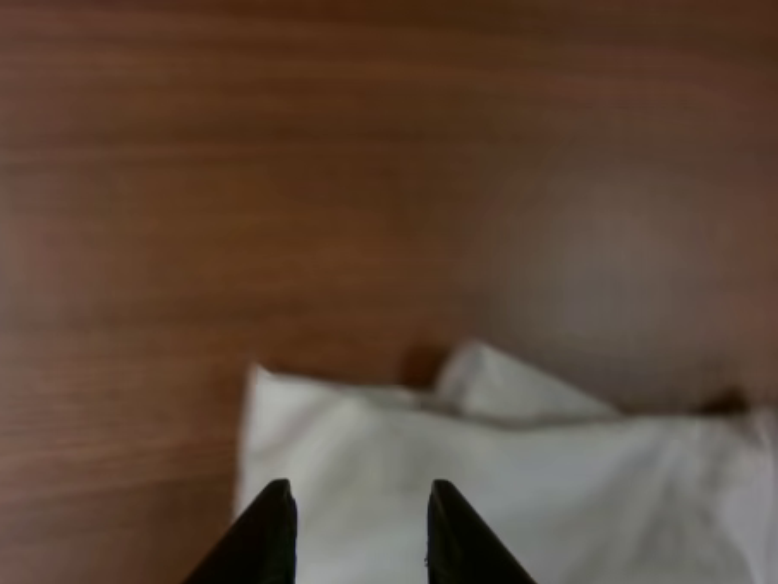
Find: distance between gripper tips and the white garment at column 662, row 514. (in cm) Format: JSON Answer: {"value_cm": 20.6}
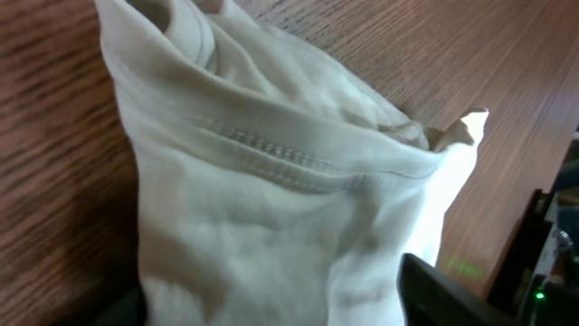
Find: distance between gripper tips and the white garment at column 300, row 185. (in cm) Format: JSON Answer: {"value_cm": 2.7}
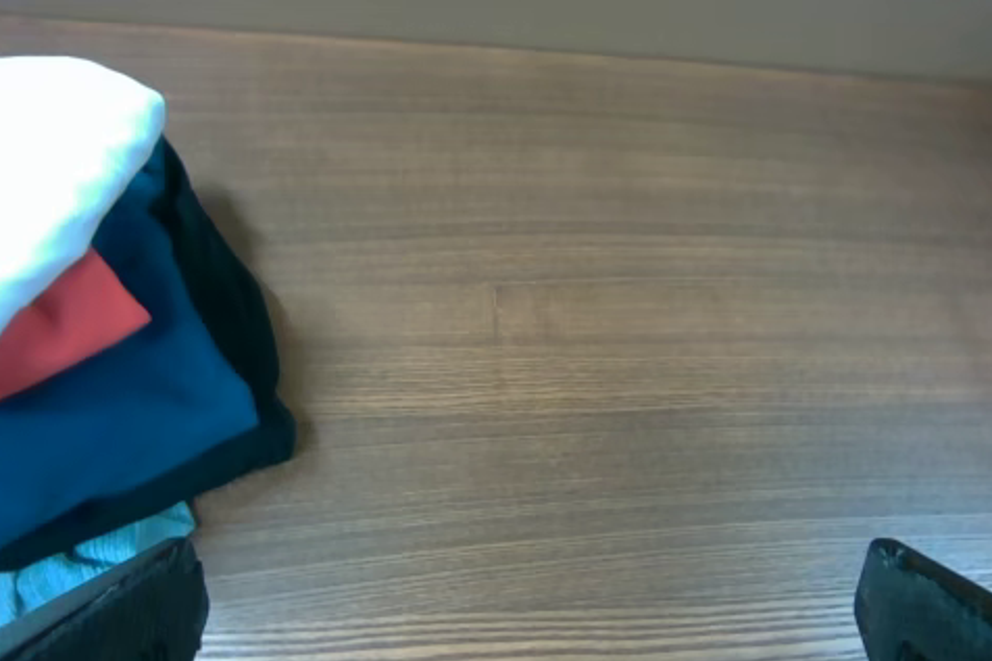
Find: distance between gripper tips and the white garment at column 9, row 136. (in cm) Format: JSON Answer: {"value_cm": 29.5}
